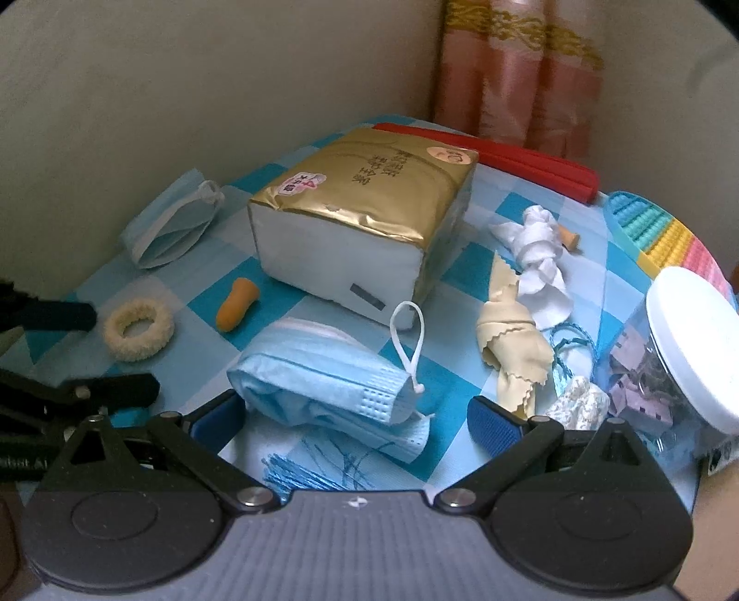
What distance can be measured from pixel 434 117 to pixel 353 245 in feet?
1.699

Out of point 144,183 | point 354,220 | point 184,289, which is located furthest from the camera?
point 144,183

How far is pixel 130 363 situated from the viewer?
15.7 cm

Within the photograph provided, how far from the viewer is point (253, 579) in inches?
1.53

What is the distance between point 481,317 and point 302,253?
97 millimetres

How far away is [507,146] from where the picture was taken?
1.097 ft

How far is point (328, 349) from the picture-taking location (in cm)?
13.2

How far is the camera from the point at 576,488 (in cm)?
5.6

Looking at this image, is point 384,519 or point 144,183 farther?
point 144,183

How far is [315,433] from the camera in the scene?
0.464 ft

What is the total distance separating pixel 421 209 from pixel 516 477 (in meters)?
0.122

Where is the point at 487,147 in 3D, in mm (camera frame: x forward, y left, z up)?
(334, -142, 189)

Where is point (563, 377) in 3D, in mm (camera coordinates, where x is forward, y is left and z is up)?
(163, -111, -33)

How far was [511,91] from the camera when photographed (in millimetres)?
366

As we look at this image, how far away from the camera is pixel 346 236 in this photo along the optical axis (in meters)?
0.150

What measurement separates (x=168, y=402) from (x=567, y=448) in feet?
0.548

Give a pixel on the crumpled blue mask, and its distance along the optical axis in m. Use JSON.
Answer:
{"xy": [324, 377], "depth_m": 0.121}

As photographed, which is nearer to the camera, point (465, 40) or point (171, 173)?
point (171, 173)
